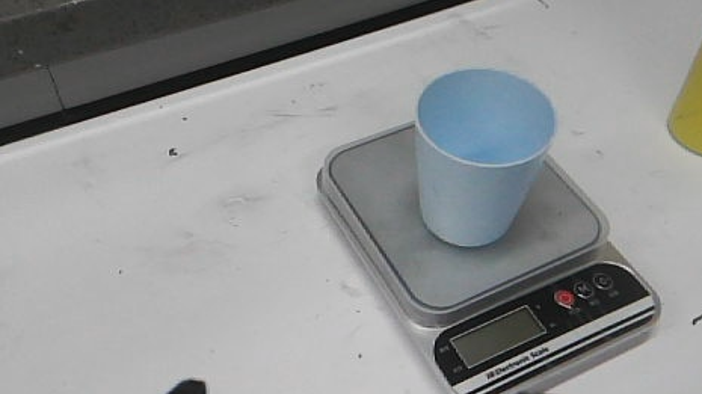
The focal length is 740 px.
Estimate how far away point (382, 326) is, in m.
0.45
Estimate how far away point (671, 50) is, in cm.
62.7
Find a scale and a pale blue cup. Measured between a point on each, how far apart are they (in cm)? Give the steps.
Scale: at (514, 316), depth ≈ 43.3 cm
Pale blue cup: at (483, 121), depth ≈ 43.2 cm
Offset in the image plane ≈ 11.5 cm
Depth offset = 43.3 − 43.2 = 0.1 cm
Total distance = √(offset in the image plane² + depth offset²) = √(11.5² + 0.1²) = 11.5 cm
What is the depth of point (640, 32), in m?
0.64
